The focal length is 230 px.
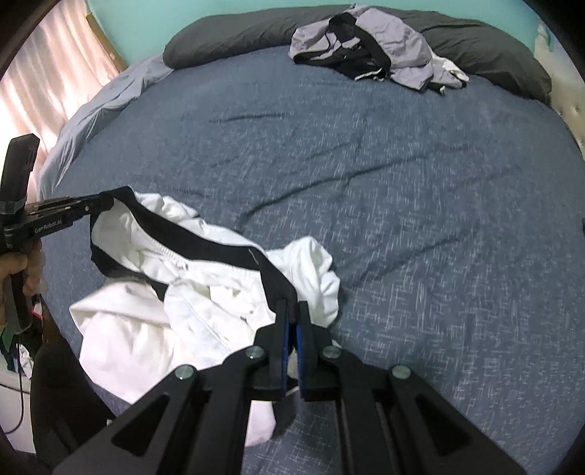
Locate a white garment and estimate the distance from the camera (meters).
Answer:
(146, 329), 0.167 meters

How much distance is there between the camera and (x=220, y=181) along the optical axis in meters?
0.318

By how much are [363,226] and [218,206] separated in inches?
7.69

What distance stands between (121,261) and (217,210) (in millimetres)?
149

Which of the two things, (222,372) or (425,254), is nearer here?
(222,372)

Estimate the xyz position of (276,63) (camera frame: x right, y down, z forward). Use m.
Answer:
(-0.043, -0.613, 0.545)

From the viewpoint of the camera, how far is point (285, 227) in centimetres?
26.9

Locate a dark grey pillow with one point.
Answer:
[237,37]

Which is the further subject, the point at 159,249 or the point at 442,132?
the point at 442,132

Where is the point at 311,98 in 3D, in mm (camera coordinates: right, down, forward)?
(45, -320, 393)

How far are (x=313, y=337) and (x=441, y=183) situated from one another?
28.8cm

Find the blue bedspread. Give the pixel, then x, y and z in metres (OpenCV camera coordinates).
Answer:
(402, 218), at (0.134, -0.038, 0.242)

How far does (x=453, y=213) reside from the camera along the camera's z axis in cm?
23.1

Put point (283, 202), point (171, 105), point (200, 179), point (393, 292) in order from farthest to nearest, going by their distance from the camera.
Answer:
point (171, 105) > point (200, 179) > point (283, 202) > point (393, 292)

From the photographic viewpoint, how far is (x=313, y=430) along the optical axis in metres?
0.151

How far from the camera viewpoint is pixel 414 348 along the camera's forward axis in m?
0.176

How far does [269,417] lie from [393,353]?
0.125 metres

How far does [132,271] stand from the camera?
19.3 cm

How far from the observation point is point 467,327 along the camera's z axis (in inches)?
6.69

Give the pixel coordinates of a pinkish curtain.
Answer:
[47,73]

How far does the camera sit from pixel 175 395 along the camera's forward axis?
0.179 ft
